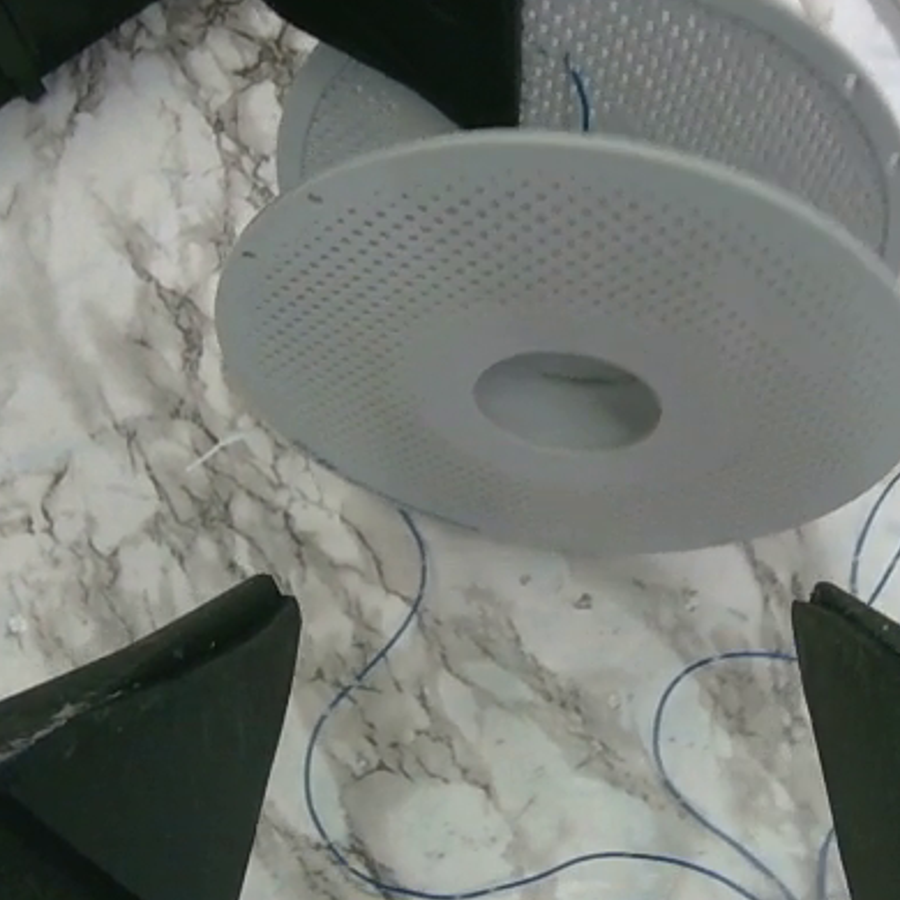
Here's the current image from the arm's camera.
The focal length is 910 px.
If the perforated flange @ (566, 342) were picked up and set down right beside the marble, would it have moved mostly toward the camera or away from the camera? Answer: away from the camera
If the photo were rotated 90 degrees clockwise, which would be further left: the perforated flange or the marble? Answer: the marble
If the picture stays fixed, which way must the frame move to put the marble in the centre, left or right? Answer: left
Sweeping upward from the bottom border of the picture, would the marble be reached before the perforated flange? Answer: yes
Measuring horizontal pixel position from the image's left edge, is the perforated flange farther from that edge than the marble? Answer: yes
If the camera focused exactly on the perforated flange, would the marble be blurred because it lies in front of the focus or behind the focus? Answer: behind the focus
